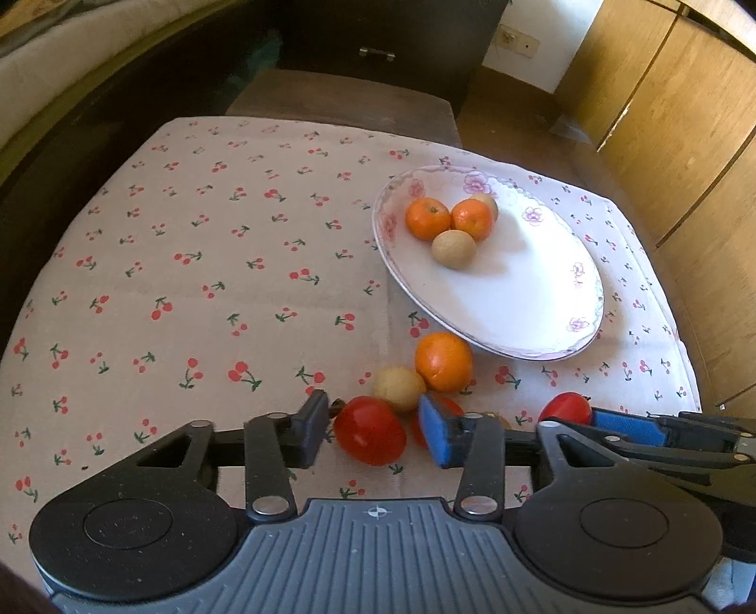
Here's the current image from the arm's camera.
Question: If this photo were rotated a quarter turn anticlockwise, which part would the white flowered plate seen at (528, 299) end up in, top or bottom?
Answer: top

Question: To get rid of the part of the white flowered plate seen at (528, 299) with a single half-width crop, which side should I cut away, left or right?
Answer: right

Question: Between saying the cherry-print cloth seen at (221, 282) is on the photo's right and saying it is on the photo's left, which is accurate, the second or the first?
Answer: the second

